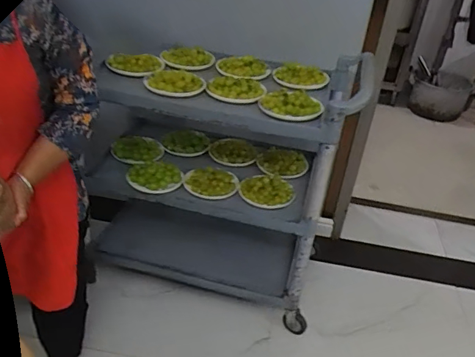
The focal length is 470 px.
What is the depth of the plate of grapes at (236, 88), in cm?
151.8
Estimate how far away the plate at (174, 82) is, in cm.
155.5
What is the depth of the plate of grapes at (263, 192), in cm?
165.5
